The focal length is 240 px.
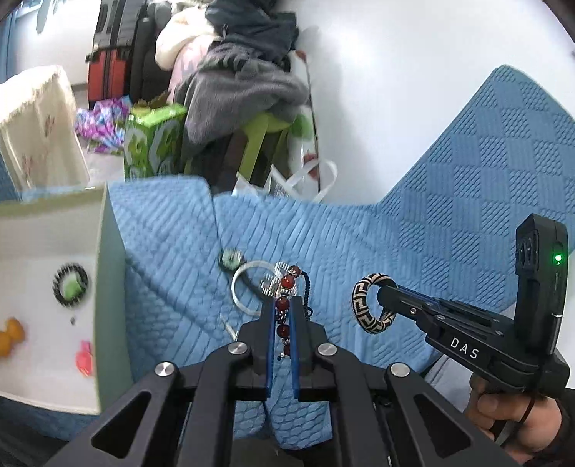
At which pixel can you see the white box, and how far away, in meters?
[103,281], 0.130 meters

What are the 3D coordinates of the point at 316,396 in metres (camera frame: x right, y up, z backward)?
(0.010, -0.054, -0.064)

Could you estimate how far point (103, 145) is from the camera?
0.81 m

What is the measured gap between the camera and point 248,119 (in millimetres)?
542

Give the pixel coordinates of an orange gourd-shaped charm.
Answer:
(5, 341)

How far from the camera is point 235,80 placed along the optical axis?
51.2 cm

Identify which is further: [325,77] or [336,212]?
[325,77]

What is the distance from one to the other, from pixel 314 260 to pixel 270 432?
243mm

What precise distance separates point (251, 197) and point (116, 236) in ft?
0.73

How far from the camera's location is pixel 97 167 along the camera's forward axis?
76.2 centimetres

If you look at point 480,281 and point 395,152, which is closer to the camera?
point 480,281

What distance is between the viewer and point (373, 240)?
0.45m

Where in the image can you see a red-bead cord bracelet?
[284, 304]

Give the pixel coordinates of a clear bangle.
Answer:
(242, 285)

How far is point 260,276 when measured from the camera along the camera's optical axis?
0.958 feet

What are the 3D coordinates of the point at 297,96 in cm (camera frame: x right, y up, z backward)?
(2.8, 35.6, -53.9)

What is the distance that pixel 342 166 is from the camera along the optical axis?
71.1 centimetres

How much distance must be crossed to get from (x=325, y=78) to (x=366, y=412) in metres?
0.91

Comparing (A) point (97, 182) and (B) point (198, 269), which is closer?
(B) point (198, 269)

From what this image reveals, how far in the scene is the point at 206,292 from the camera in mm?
249

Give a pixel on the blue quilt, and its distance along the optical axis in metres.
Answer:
[399, 239], 0.457 metres

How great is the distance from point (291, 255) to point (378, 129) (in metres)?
0.47
